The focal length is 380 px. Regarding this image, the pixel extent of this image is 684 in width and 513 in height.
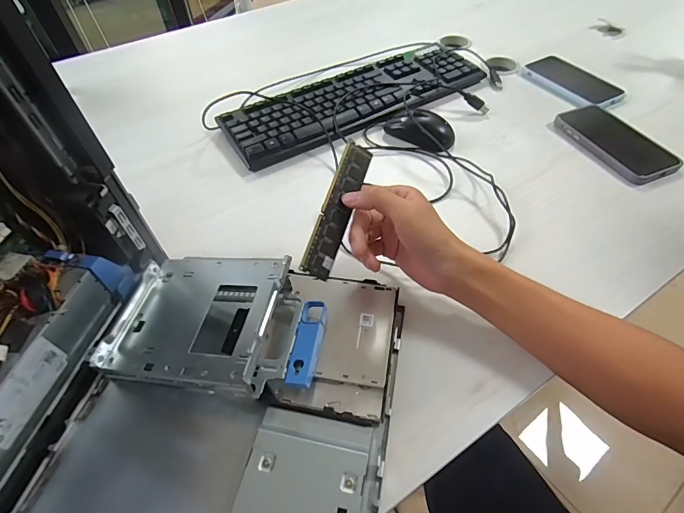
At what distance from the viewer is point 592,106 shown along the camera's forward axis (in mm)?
582

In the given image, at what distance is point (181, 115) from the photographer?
66.2cm

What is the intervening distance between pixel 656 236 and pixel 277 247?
1.446ft

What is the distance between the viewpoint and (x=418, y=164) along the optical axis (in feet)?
1.760

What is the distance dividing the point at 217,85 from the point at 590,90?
0.681m

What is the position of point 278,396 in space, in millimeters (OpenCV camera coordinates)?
(-56, 123, 335)

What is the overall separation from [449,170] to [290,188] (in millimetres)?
217

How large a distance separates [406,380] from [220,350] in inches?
6.95

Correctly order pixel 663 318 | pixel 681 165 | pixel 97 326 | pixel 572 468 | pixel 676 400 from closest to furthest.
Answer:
pixel 676 400, pixel 97 326, pixel 681 165, pixel 572 468, pixel 663 318

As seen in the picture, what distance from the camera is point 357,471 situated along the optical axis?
290 millimetres

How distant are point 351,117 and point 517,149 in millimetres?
249

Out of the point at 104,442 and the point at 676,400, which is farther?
the point at 104,442

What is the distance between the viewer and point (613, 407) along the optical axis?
318 mm

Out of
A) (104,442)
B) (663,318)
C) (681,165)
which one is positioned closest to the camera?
(104,442)

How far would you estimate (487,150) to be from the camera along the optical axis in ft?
1.848

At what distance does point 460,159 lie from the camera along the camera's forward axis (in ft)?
1.715

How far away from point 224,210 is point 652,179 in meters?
0.559

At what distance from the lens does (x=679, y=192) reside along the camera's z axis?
1.566ft

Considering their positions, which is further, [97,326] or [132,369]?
[97,326]

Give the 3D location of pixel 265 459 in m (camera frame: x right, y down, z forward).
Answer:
(-0.060, 0.159, 0.299)

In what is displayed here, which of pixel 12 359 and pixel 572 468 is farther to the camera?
pixel 572 468

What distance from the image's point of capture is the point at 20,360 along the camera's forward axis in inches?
11.84

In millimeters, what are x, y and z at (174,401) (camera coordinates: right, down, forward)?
(-151, 131, 343)
